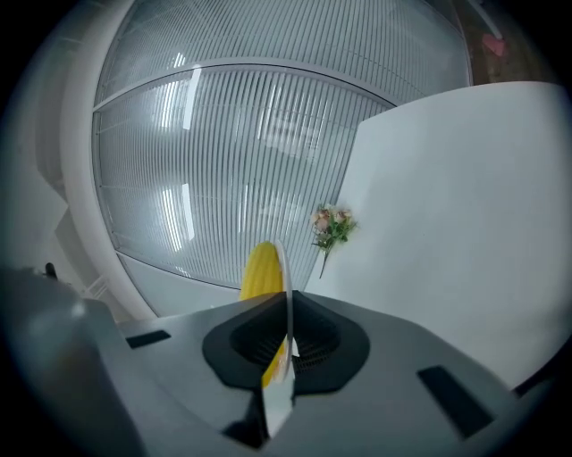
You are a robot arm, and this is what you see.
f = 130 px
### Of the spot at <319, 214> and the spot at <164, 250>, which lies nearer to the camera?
The spot at <319, 214>, I think.

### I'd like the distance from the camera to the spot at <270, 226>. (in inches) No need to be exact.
About 23 in.

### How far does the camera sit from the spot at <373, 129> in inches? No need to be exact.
I'd estimate 12 in.

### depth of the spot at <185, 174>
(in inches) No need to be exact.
That's 18 in.

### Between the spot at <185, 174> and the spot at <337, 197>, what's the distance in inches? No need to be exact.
It comes to 25 in.

